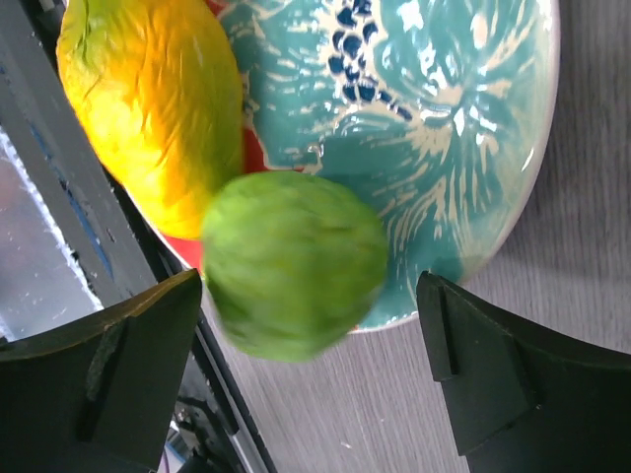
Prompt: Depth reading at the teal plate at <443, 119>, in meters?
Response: 0.130 m or so.

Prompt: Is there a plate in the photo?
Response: Yes, there is a decorated plate in the photo.

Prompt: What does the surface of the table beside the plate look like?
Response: It is greyish with a fine, streaky wood-like grain.

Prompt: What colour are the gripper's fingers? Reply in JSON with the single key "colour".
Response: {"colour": "black"}

